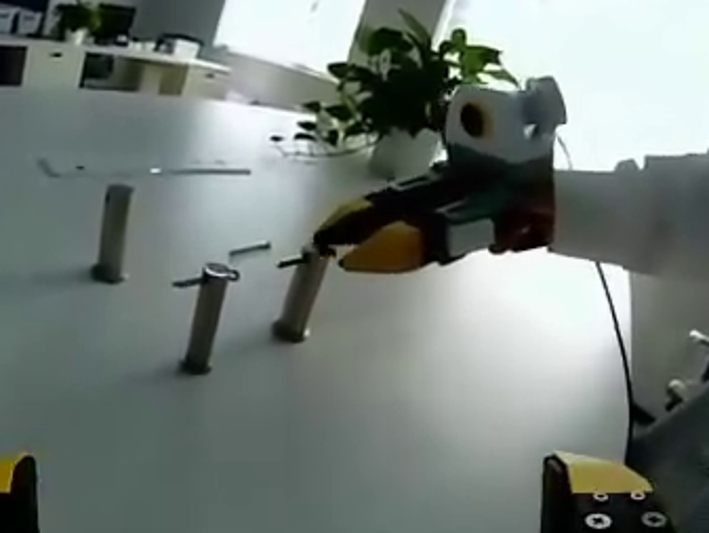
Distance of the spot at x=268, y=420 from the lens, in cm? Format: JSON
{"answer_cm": 22.1}
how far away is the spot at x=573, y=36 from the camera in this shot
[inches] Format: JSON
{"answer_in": 82.2}
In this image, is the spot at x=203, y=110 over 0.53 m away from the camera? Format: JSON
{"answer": true}
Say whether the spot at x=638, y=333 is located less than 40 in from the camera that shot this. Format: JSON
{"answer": false}
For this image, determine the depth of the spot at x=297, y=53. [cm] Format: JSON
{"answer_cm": 339.9}
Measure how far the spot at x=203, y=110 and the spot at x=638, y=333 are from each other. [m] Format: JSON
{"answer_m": 2.323}
